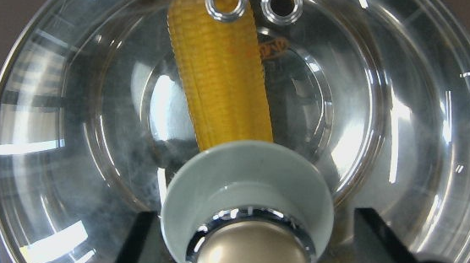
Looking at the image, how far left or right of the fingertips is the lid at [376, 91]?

Right: 0.081 m

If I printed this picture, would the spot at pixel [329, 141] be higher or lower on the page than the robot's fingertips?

Higher

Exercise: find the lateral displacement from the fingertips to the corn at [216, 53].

Left: 0.017 m

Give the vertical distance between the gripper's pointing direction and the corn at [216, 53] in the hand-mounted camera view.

Up: 0.068 m

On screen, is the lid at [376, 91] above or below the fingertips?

Above

